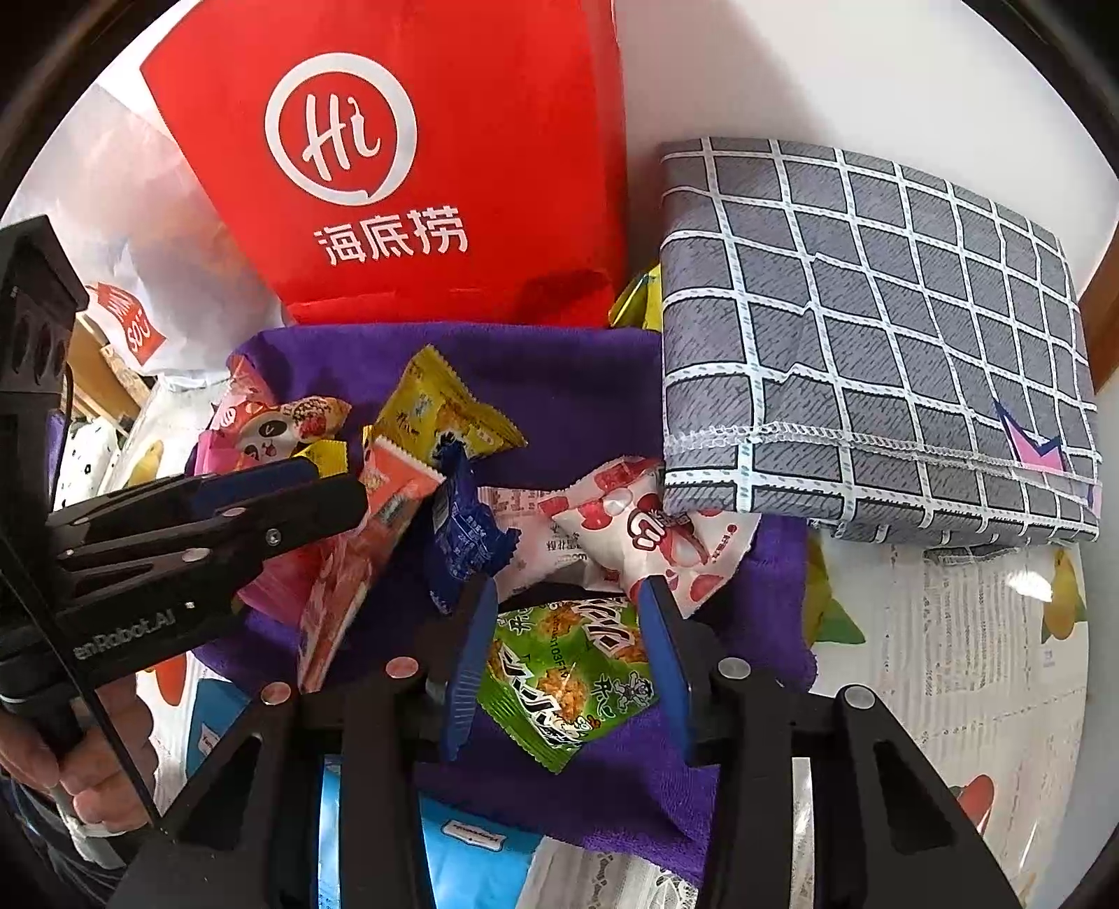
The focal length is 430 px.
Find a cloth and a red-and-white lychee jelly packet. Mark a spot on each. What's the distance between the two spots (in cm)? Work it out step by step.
Cloth: pixel (875, 361), depth ≈ 15.1 cm
Red-and-white lychee jelly packet: pixel (612, 512), depth ≈ 15.4 cm
Difference in the image plane ≈ 13.8 cm
Depth difference = 15.4 - 15.1 = 0.3 cm
Straight-line distance = √(difference in the image plane² + depth difference²) = √(13.8² + 0.3²) = 13.8 cm
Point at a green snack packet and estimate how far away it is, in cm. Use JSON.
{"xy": [565, 677], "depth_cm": 12.5}
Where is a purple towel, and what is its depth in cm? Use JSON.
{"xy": [580, 396], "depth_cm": 21.4}
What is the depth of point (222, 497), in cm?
12.4
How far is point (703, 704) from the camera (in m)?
0.07
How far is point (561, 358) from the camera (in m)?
0.21
